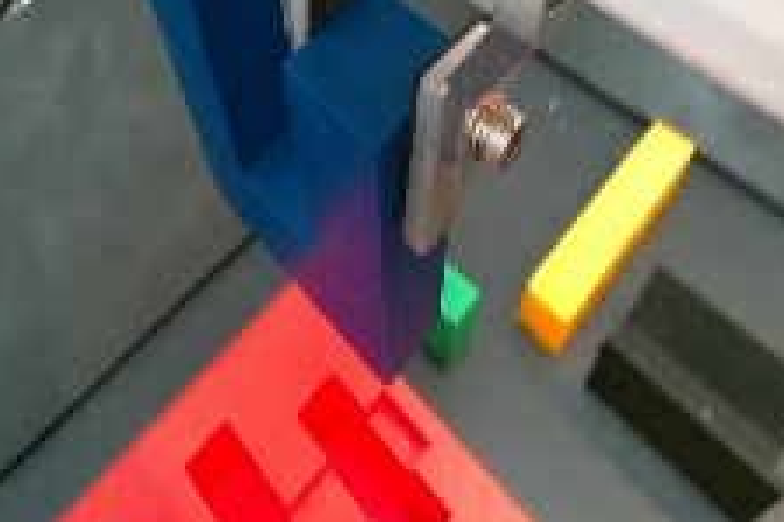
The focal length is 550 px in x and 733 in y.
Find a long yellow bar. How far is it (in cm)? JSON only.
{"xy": [565, 289], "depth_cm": 41.4}
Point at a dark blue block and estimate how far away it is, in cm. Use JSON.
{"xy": [313, 148], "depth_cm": 14.8}
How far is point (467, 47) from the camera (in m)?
0.120
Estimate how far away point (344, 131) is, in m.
0.130
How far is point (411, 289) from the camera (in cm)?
18.3
